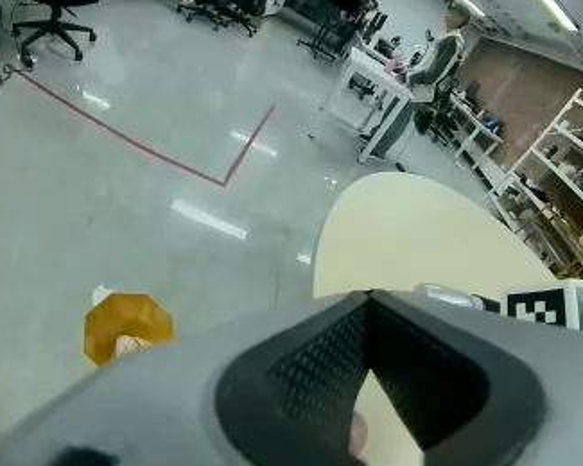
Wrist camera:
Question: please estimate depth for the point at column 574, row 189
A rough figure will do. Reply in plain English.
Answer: The camera is 186 centimeters from the point at column 574, row 189.

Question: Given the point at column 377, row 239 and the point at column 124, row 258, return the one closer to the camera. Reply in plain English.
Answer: The point at column 377, row 239 is the nearer one.

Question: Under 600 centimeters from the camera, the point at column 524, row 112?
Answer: Yep

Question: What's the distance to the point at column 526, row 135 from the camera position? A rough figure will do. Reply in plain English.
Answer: Approximately 310 centimeters.

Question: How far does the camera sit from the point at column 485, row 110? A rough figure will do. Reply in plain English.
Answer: About 412 centimeters.

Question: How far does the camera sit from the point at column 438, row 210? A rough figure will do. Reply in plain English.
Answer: Roughly 64 centimeters.

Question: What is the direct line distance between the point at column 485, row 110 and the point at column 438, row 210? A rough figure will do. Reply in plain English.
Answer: roughly 543 centimeters

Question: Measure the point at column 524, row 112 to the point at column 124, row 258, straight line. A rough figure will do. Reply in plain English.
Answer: My estimate is 543 centimeters.

